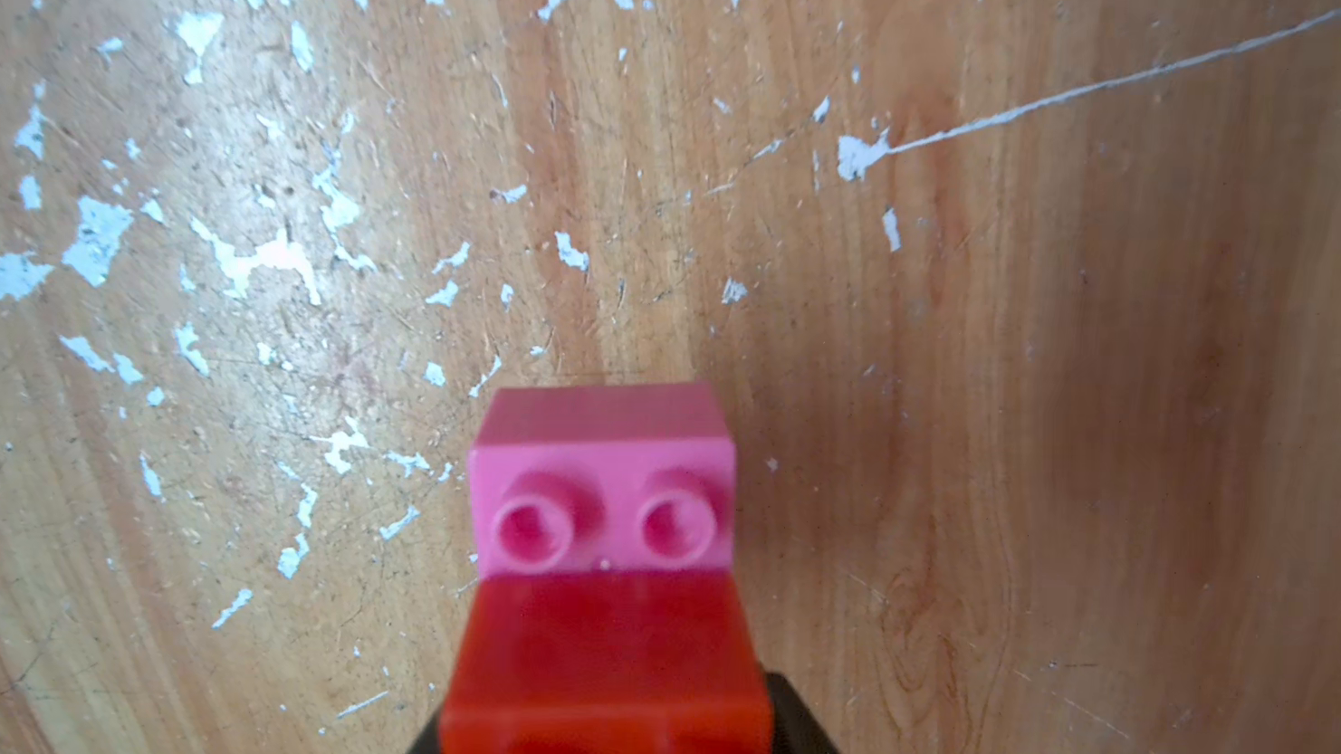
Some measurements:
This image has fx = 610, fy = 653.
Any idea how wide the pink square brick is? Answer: Looks like 2 centimeters.
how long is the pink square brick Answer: About 3 centimeters, I think.
